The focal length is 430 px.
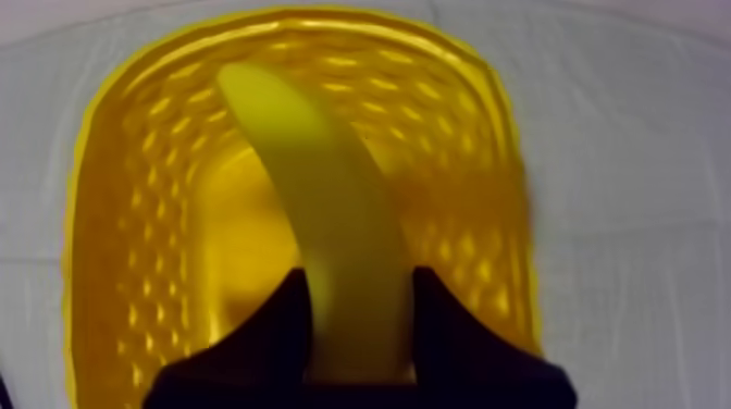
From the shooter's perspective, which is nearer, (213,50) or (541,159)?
(213,50)

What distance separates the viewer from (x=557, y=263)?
0.817 ft

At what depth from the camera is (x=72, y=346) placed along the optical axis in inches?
4.66

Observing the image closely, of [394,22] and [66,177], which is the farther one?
[66,177]

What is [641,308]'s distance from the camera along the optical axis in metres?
0.246

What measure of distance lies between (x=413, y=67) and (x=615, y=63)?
0.208m

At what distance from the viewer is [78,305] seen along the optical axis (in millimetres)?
125

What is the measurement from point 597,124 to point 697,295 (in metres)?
0.156

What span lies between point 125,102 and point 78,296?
8.6 centimetres

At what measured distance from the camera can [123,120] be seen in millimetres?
161

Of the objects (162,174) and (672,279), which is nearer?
(162,174)

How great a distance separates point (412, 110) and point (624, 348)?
0.692 feet

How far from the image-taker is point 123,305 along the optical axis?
0.512 feet

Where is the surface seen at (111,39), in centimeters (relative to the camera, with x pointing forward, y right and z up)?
(26.1, -20.6, 12.9)

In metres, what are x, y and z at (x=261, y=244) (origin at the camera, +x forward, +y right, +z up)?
(0.227, -0.064, -0.021)

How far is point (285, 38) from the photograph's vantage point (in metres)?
0.176

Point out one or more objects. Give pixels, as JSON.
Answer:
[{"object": "long yellow toy banana", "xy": [316, 185]}]

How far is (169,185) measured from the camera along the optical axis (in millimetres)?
202
